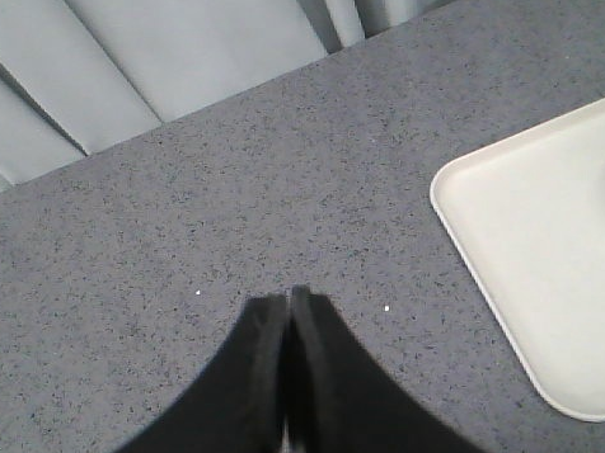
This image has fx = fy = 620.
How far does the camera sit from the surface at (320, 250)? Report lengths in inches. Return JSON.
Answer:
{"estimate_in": 20}
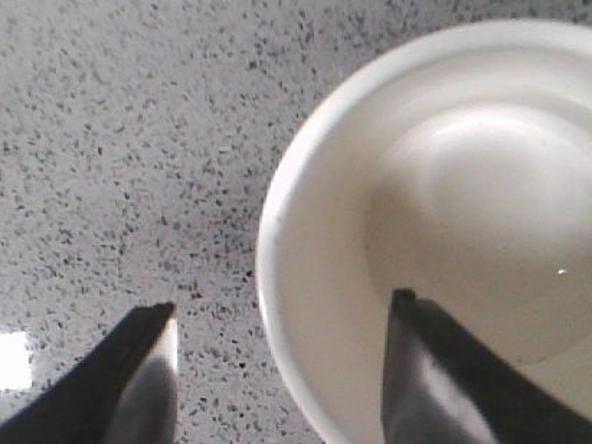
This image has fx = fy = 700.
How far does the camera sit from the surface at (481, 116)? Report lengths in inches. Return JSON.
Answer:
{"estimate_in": 8}
